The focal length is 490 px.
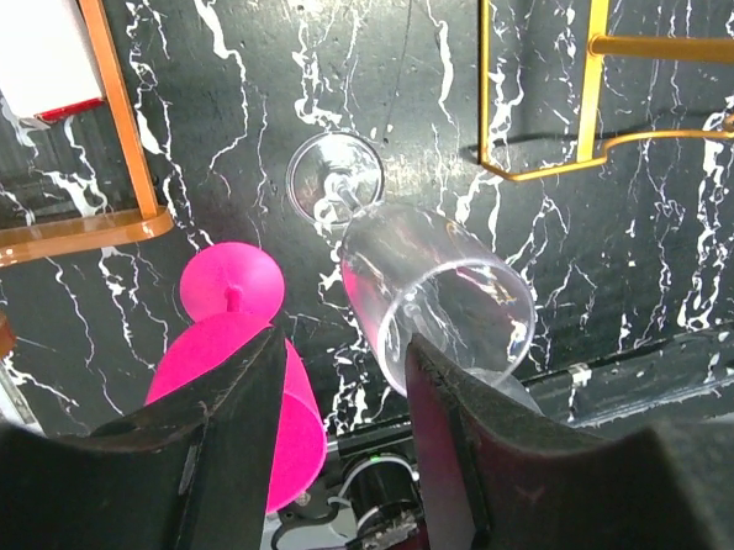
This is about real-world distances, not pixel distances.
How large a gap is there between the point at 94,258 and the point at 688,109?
1.491ft

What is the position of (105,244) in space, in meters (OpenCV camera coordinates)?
(-0.152, -0.018, 0.273)

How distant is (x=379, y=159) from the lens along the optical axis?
0.339m

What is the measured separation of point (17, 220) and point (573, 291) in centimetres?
42.7

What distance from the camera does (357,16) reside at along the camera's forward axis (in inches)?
11.71

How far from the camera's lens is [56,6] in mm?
241

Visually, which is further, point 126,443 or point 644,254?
point 644,254

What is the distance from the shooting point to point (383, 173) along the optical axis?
34.3cm

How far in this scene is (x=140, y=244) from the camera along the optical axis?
0.322 meters

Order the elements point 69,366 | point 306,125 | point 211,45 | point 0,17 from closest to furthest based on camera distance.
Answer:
point 0,17 < point 211,45 < point 306,125 < point 69,366

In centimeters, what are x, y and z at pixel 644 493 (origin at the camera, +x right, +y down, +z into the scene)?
(2.0, 1.6, 3.5)

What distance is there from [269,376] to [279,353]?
1.5 cm

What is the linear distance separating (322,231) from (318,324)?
78mm

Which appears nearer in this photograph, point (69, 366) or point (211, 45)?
point (211, 45)

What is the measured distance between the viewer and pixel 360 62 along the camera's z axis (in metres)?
0.309

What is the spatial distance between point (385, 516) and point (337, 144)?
0.284 meters

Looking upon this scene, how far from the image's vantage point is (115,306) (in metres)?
0.335

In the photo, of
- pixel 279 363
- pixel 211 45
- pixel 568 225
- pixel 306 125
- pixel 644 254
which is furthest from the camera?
pixel 644 254

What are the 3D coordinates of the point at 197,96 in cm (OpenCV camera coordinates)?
(-10.4, -11.0, 29.4)

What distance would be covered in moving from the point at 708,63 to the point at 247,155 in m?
0.349

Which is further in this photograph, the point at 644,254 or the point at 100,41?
the point at 644,254

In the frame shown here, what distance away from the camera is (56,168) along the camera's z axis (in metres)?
0.288

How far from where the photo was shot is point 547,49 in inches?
13.23
